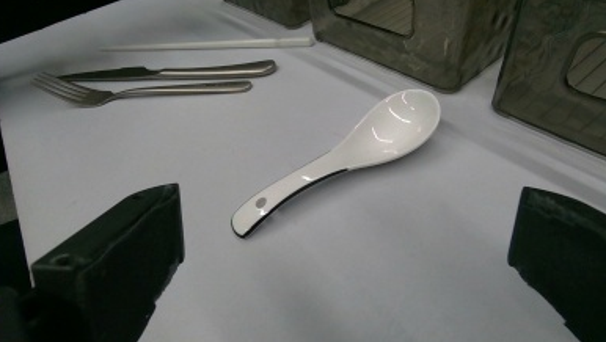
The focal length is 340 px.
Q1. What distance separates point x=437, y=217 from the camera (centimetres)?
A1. Around 16.6 cm.

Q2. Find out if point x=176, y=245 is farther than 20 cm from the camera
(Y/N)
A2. N.

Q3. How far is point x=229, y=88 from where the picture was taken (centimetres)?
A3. Roughly 27.7 cm.

